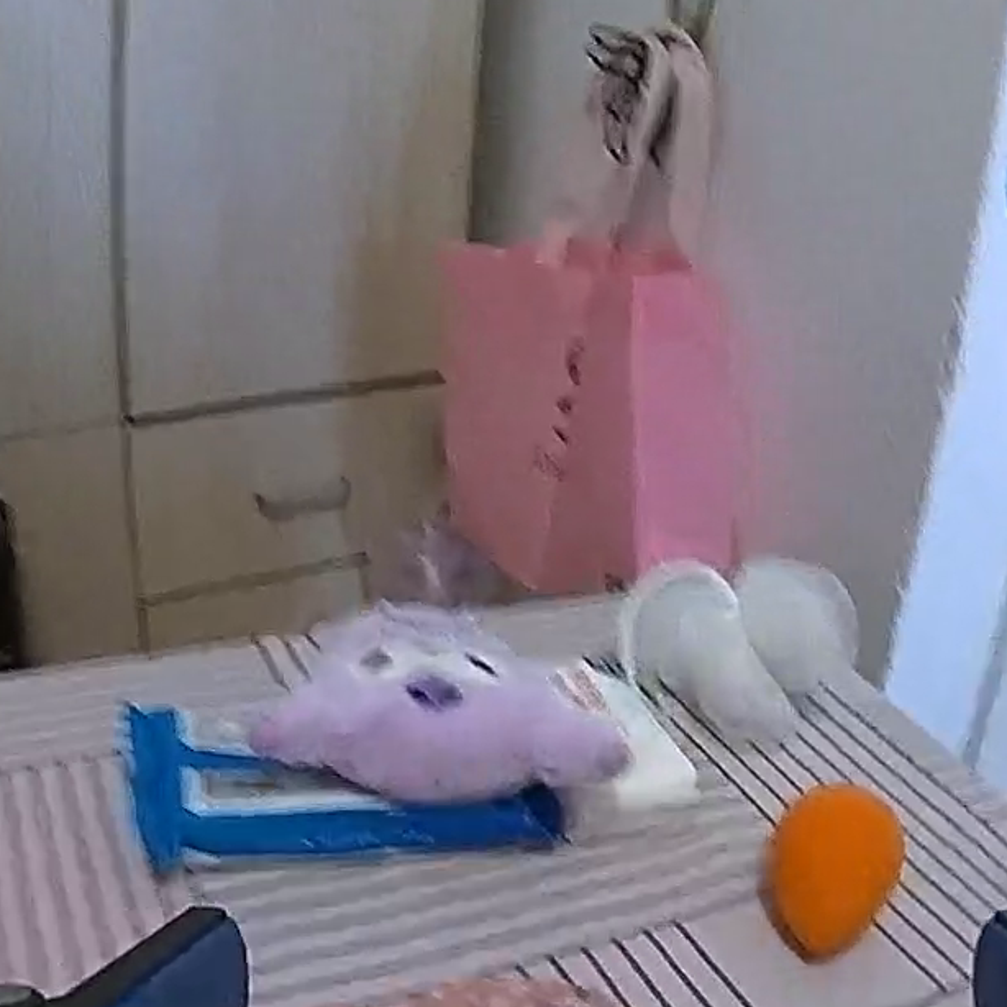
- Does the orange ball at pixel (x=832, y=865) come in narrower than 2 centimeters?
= No
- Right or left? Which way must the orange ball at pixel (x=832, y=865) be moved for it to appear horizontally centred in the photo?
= left
